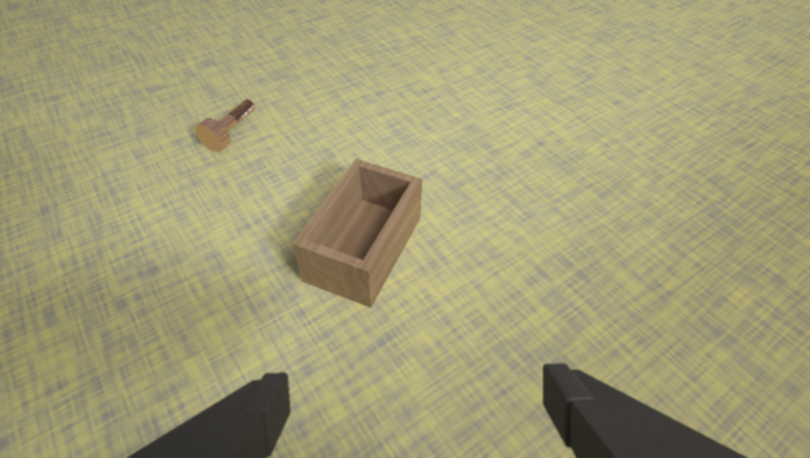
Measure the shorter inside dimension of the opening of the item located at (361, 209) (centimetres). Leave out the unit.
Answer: 4
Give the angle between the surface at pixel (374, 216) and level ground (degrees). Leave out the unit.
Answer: 0
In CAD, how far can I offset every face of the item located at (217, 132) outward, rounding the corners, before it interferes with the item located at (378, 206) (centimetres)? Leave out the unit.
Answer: 13
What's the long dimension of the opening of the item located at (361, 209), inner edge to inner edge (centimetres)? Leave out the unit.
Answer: 8
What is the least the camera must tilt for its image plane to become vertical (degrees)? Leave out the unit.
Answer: 50
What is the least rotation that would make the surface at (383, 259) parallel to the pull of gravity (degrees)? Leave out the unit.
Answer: 0
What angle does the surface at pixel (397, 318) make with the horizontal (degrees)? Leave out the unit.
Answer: 0
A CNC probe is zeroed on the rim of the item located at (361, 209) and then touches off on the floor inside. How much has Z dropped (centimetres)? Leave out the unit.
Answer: 4
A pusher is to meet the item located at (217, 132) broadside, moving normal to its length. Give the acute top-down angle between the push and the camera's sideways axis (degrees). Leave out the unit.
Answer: 26
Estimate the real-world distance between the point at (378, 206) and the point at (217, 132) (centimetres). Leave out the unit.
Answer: 15
